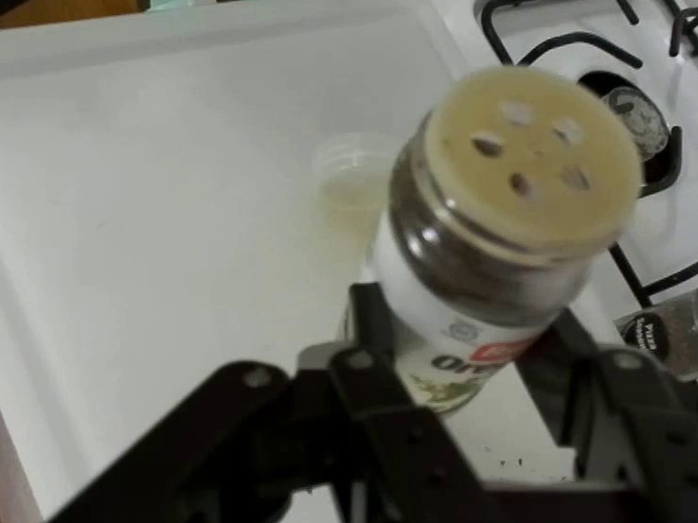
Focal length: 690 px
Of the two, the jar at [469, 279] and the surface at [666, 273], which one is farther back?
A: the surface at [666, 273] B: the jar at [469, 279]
A: the surface at [666, 273]

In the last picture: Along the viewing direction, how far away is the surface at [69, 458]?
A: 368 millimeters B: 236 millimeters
B: 236 millimeters

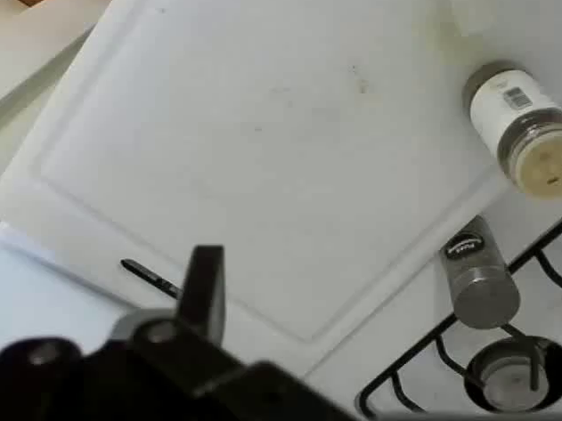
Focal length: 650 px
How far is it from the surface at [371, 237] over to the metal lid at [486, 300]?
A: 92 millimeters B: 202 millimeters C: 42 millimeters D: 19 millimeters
A: 92 millimeters

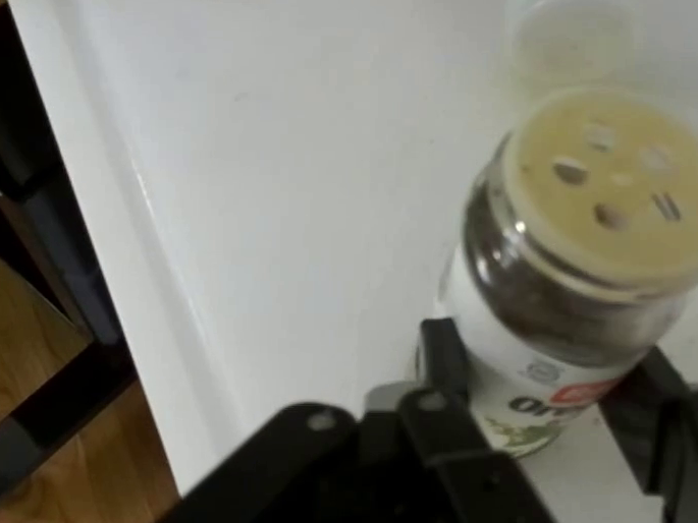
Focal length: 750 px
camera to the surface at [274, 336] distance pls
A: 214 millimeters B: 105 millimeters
A: 214 millimeters

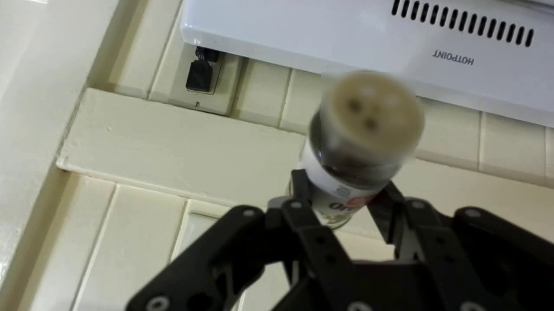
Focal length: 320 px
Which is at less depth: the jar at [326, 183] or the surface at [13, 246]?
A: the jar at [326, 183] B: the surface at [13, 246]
A: the jar at [326, 183]

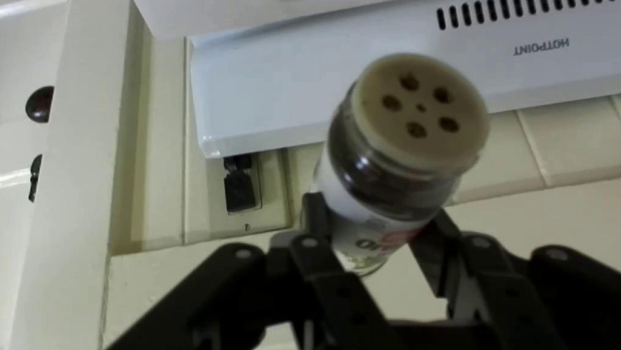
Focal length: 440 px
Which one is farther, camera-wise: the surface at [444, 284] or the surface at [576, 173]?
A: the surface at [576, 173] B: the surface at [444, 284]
A: the surface at [576, 173]

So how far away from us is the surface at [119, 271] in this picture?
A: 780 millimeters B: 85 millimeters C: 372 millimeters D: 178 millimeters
C: 372 millimeters

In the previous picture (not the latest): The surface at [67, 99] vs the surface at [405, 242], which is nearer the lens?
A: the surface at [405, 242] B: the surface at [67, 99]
A: the surface at [405, 242]

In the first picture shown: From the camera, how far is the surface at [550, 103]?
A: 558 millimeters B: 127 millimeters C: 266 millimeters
B: 127 millimeters

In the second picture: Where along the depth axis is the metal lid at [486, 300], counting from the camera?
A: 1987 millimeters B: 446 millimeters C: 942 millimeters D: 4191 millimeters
B: 446 millimeters

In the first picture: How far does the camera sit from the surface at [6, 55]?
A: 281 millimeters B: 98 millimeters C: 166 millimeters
A: 281 millimeters

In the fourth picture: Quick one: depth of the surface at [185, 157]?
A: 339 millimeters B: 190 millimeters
A: 339 millimeters

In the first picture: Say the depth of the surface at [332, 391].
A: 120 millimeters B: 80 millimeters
A: 120 millimeters

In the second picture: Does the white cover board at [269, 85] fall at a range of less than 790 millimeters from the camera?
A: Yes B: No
A: Yes

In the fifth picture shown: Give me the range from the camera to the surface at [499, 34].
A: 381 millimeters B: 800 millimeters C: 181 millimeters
A: 381 millimeters

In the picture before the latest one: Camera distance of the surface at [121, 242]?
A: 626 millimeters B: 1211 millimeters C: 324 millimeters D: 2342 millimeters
C: 324 millimeters

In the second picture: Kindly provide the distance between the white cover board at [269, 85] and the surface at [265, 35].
33 millimeters

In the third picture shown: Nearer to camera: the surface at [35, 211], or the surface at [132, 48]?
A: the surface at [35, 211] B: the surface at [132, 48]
B: the surface at [132, 48]

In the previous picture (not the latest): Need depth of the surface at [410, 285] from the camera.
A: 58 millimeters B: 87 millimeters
B: 87 millimeters

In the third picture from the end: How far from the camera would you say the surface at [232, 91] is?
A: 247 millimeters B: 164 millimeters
A: 247 millimeters

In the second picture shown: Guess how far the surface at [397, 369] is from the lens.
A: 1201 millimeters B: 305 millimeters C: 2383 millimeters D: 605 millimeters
D: 605 millimeters

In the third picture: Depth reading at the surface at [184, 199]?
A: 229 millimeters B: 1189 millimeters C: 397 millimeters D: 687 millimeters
A: 229 millimeters

